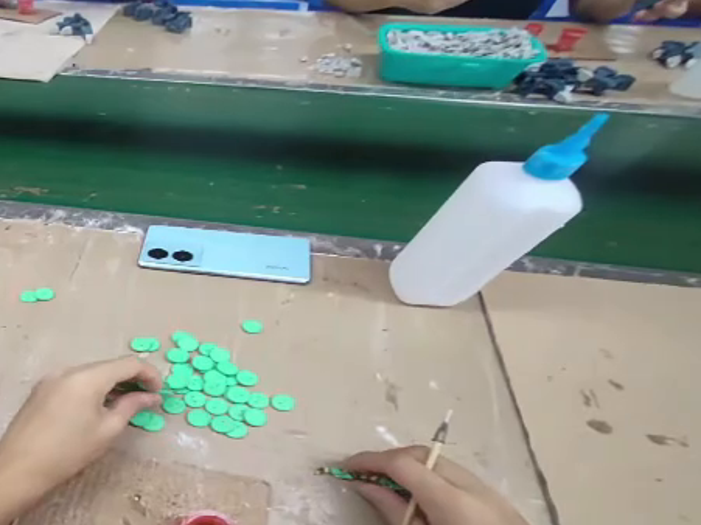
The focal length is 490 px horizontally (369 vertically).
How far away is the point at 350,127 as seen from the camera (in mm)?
763

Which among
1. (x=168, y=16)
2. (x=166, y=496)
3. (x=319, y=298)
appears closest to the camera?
(x=166, y=496)

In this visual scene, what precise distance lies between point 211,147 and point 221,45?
387 mm

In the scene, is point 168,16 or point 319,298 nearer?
point 319,298

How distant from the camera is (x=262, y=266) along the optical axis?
48.8cm

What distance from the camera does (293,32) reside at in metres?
1.001

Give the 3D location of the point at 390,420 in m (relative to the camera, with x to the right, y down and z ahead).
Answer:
(0.032, 0.158, 0.413)

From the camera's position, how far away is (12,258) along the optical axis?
406 millimetres

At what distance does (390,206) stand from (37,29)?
0.756 m

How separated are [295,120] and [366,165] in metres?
0.134

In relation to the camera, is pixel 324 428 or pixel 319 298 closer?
pixel 324 428

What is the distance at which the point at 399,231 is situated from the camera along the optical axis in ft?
1.990

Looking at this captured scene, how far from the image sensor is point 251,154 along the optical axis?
0.658 m

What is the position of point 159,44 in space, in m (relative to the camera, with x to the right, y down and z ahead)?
(-0.306, -0.491, 0.869)

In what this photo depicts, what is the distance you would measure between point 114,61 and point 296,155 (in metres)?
0.394

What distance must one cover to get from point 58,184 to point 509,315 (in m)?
0.478

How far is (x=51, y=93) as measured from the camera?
662 millimetres

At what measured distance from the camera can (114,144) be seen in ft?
1.981

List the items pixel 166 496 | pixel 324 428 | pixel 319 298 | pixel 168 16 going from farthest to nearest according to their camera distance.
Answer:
pixel 168 16
pixel 319 298
pixel 324 428
pixel 166 496

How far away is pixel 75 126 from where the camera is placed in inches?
24.15

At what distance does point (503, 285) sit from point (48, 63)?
74.6 centimetres

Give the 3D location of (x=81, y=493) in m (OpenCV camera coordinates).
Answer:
(-0.161, 0.203, 0.273)

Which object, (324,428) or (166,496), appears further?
(324,428)
